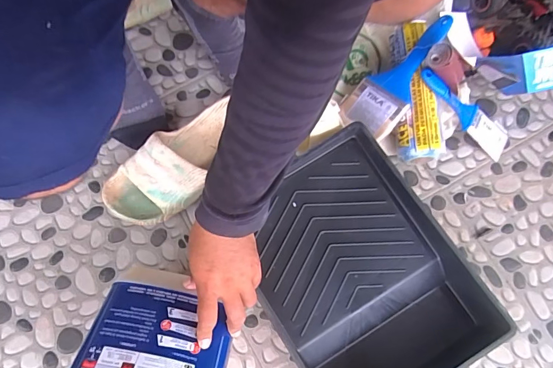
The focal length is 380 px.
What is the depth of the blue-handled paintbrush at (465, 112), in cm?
62.5
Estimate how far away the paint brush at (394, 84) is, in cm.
60.7
